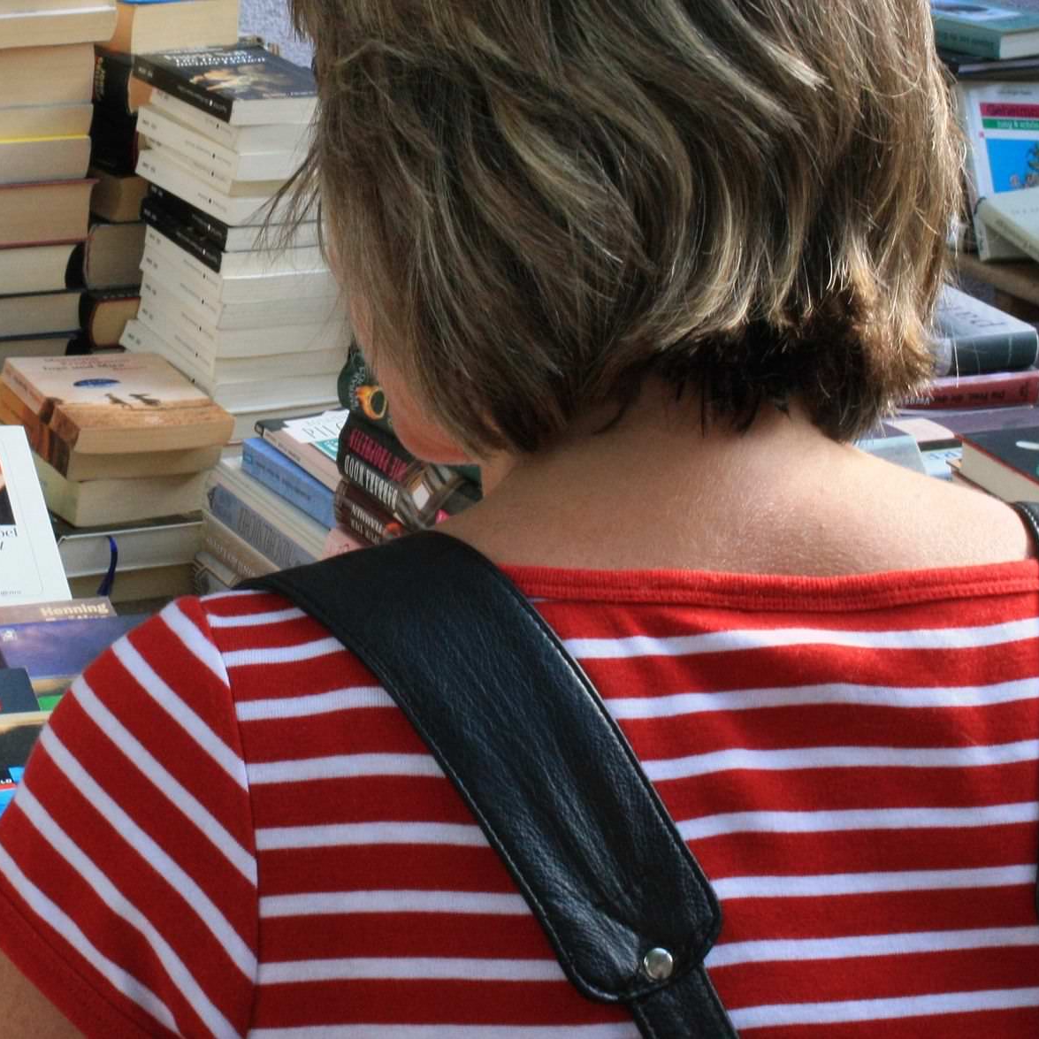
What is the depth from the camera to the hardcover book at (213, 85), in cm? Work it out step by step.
Edges: (134, 75), (313, 75)
Physical span across the view ≈ 23.9 cm
Span in pixels = 313 − 134 = 179 px
Focal length ≈ 1860 px
Depth = focal length × physical span ÷ span in pixels = 1860 × 23.9 ÷ 179 = 248.3 cm
